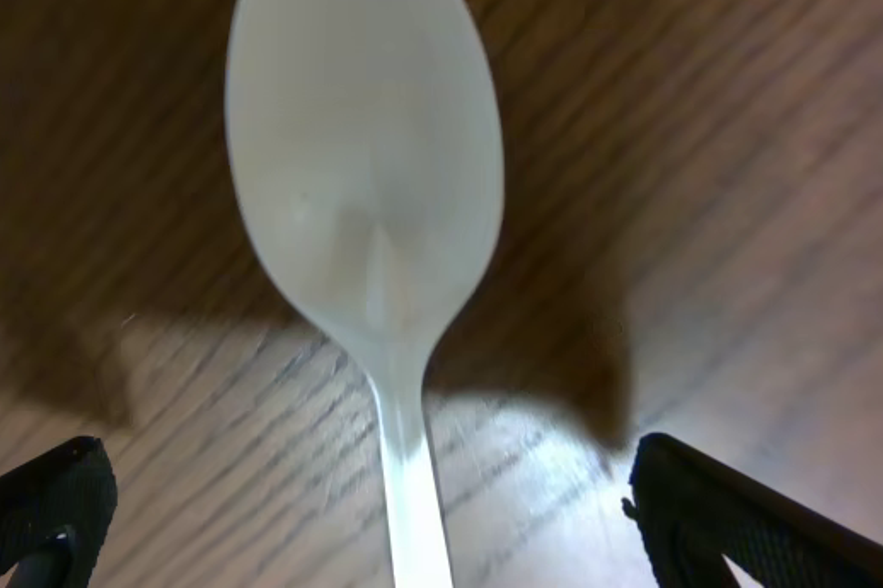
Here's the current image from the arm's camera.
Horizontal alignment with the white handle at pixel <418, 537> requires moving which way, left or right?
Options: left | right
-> right
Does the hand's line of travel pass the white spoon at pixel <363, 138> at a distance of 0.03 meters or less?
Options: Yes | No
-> No
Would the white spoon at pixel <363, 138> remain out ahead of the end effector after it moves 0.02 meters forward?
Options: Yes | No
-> No
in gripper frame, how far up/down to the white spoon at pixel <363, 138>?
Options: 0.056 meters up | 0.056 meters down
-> 0.056 meters up
